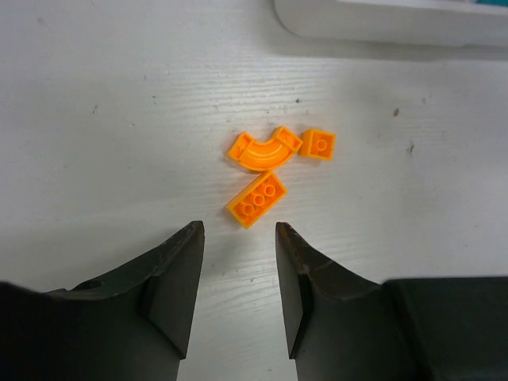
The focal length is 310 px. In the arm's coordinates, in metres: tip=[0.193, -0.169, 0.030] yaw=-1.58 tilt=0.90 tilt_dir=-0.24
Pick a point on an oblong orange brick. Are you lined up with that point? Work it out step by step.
Oblong orange brick: pixel (256, 198)
Going straight down, the gripper lands at: (232, 222)
Error right in the picture ≈ 0.013 m
Error up in the picture ≈ 0.013 m
Picture right, in the arm's axes = (cos(yaw), sin(yaw)) = (cos(-1.58), sin(-1.58)) = (-0.009, -1.000)
Picture up, in the arm's axes = (-sin(yaw), cos(yaw)) = (1.000, -0.009)
Move = error right * picture right + error up * picture up = 0.013 * (-0.009, -1.000) + 0.013 * (1.000, -0.009) = (0.013, -0.013) m
Target = tip + move = (0.193, -0.169) + (0.013, -0.013) = (0.206, -0.182) m
Length of the move = sqrt(0.013^2 + (-0.013)^2) = 0.018 m
Lined up (within 0.02 m)? 0.018 < 0.02, so yes
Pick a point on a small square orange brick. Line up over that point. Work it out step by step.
Small square orange brick: pixel (317, 144)
Going straight down, the gripper lands at: (232, 222)
Error right in the picture ≈ 0.050 m
Error up in the picture ≈ 0.043 m
Picture right, in the arm's axes = (cos(yaw), sin(yaw)) = (cos(-1.58), sin(-1.58)) = (-0.009, -1.000)
Picture up, in the arm's axes = (-sin(yaw), cos(yaw)) = (1.000, -0.009)
Move = error right * picture right + error up * picture up = 0.050 * (-0.009, -1.000) + 0.043 * (1.000, -0.009) = (0.043, -0.050) m
Target = tip + move = (0.193, -0.169) + (0.043, -0.050) = (0.236, -0.219) m
Length of the move = sqrt(0.043^2 + (-0.050)^2) = 0.066 m
Already lined up (within 0.02 m)? 0.066 >= 0.02, so no
